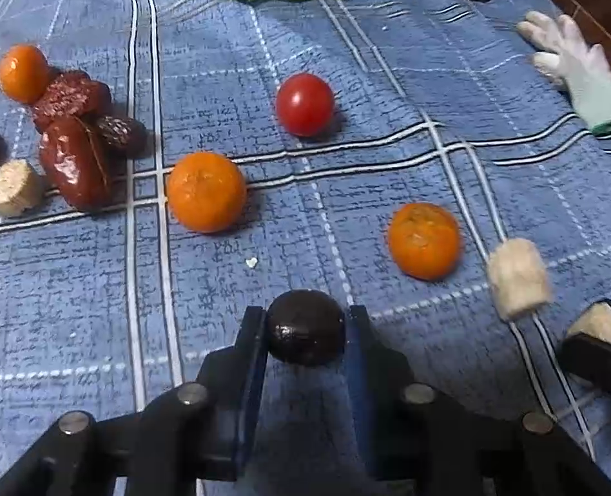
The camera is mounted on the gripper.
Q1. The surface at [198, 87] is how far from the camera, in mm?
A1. 197

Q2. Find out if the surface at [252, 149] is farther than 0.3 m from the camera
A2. nope

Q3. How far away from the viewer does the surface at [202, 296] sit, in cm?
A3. 14.5

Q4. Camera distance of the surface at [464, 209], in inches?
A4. 7.1

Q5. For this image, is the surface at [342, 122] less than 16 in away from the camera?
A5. yep

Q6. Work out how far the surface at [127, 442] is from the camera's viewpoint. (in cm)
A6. 6.8

